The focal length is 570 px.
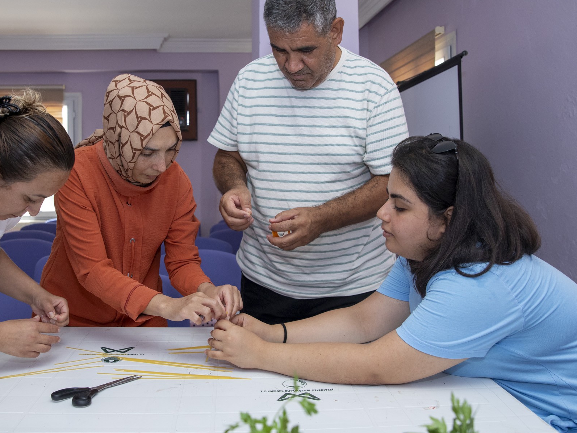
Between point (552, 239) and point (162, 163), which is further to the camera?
point (552, 239)

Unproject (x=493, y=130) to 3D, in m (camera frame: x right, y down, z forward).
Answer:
(1.28, -0.54, 3.70)

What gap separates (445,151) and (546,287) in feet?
1.19

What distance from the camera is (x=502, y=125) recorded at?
141 inches

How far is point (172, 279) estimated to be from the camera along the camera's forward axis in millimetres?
1884

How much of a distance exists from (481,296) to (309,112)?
3.09ft

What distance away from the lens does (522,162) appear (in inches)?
133

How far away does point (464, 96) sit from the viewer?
4.10m

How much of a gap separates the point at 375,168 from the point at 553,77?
165cm

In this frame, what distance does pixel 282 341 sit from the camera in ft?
5.25

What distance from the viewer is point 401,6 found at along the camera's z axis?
5.21 meters

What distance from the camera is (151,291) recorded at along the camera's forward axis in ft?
5.12

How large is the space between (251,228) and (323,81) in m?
0.57

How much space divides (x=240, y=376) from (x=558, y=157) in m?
2.34

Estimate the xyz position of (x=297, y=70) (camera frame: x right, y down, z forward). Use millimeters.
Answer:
(25, -472, 1828)

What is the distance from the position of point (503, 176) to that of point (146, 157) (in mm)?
2625

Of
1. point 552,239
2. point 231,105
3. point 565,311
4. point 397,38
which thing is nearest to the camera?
point 565,311

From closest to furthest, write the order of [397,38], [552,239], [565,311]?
[565,311], [552,239], [397,38]

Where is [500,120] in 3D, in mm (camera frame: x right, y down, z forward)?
(1286, -590, 3599)

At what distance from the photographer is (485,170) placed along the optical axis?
1348mm

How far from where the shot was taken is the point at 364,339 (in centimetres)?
163

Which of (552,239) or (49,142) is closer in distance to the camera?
(49,142)

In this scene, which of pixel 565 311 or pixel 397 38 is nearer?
pixel 565 311
